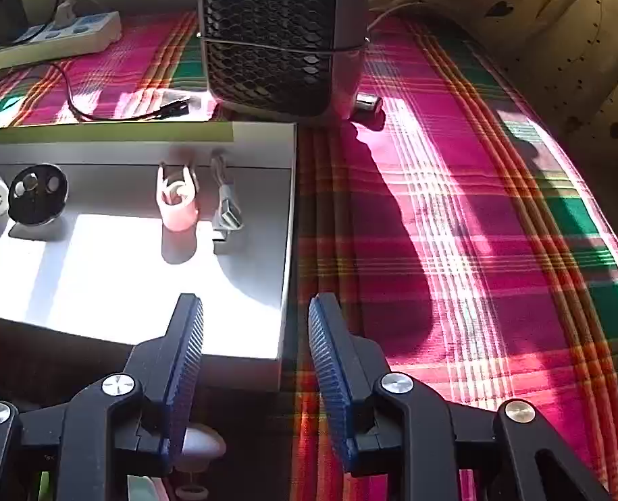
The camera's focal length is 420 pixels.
How far into the scene is the spot at (164, 135), counting from the camera, in centimetres? Digits only.
Answer:
24.0
Which is nearest the camera out of the spot at (290, 373) and the spot at (299, 6)?
Answer:
spot at (290, 373)
Distance of the spot at (215, 439) relative to the spot at (299, 6), in centimetres? Digits only.
Answer:
23.1
Tell me how far into the scene the spot at (41, 298) sits, measured from the camera. (Unit: centimetres) Digits only.
Answer:
18.7
30 centimetres — is the spot at (60, 308) closer than that to the camera? Answer yes or no.
Answer:
Yes
Compare the depth of the spot at (215, 439) and the spot at (365, 120); which is closer to the camera?
Answer:
spot at (215, 439)
Roughly how far is the spot at (41, 298) from the spot at (365, 120) in the actual scene, in centimetres? Digits only.
Answer:
25.3
